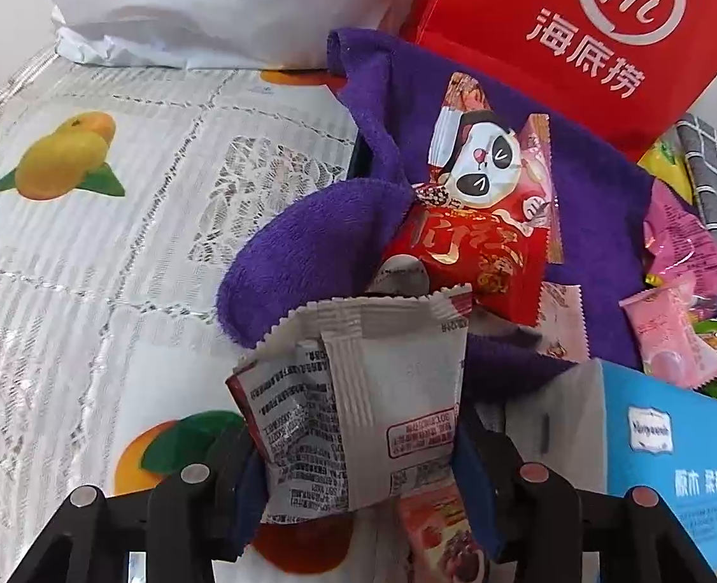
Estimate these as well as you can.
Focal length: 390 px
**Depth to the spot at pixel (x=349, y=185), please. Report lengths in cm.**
Its depth is about 13.8 cm.

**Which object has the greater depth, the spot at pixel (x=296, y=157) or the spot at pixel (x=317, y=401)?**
The spot at pixel (x=296, y=157) is further.

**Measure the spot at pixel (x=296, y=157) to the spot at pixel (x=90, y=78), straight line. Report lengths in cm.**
I'd say 16.0 cm.

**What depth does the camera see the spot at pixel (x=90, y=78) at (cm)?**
18.2 cm.

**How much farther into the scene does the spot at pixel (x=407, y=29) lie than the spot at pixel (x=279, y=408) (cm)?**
Roughly 16.1 cm farther from the camera.

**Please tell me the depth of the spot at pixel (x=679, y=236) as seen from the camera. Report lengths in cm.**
20.3 cm.

